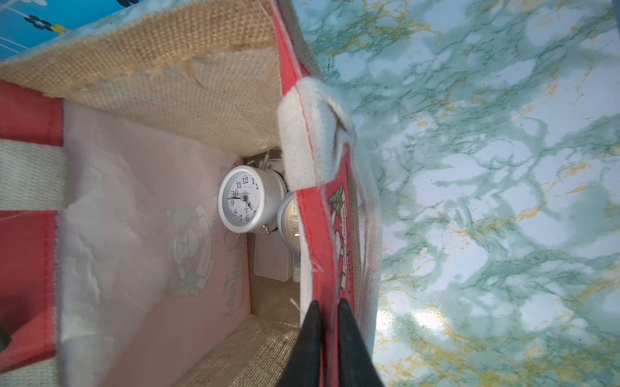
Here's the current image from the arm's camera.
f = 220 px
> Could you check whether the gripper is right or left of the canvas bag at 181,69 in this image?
right
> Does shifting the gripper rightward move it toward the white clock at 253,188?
no
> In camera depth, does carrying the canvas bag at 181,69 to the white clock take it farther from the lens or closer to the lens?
farther
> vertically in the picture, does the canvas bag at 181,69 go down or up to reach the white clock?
down
